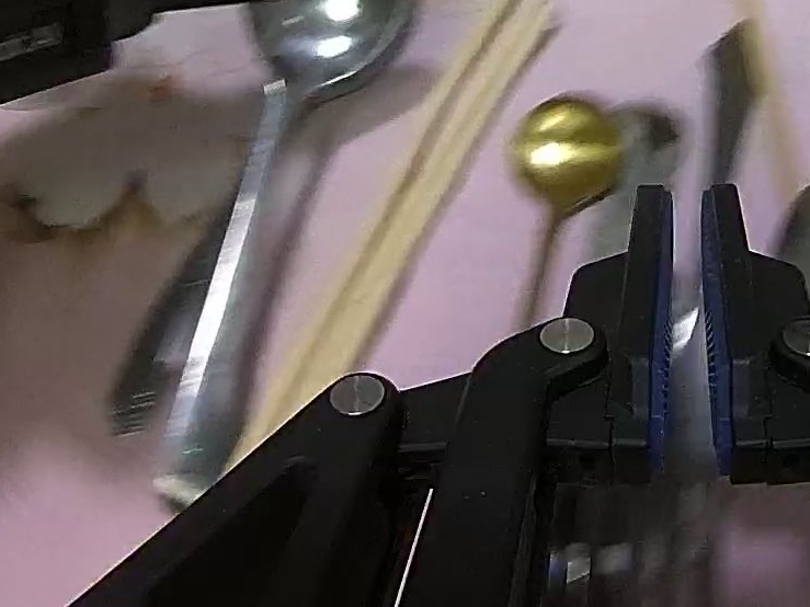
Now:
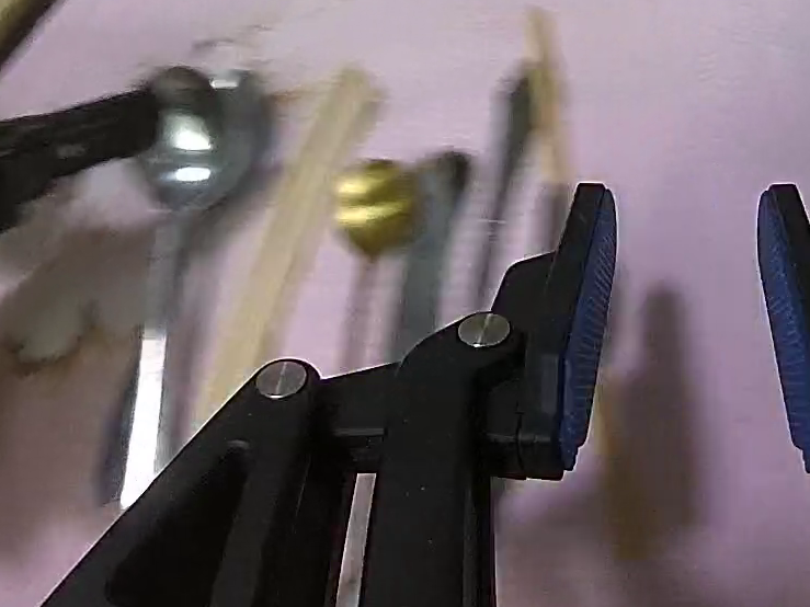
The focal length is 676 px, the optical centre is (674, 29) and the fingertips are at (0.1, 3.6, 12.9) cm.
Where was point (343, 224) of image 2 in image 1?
[525, 161]
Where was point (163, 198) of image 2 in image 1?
[278, 69]
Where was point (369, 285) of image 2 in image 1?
[549, 240]
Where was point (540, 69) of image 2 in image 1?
[755, 39]
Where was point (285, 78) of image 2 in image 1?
out of view
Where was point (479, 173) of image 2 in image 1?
[692, 136]
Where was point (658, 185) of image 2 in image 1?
out of view
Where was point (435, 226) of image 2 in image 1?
[631, 185]
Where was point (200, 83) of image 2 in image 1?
out of view
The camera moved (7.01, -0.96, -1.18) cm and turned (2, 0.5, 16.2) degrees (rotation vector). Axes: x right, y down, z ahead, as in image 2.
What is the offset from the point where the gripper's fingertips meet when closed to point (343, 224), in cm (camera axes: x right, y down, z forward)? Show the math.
Same point in image 1: (525, 161)
Lens distortion: too large to triangulate
Depth ≈ 17.0 cm
Right of the camera ≈ -9.4 cm
Down from the camera ≈ 5.5 cm
From the fingertips = (right, down, depth) − fingertips = (-9.4, 5.5, 17.0) − (0.1, 3.6, 12.9) = (-9.5, 1.9, 4.1) cm
Between the fingers? no
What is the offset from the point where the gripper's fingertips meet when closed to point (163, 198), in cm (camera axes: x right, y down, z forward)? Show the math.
Same point in image 1: (278, 69)
Lens distortion: too large to triangulate
Depth ≈ 16.7 cm
Right of the camera ≈ -16.5 cm
Down from the camera ≈ 5.5 cm
From the fingertips = (right, down, depth) − fingertips = (-16.5, 5.5, 16.7) − (0.1, 3.6, 12.9) = (-16.6, 1.9, 3.8) cm
Between the fingers? no
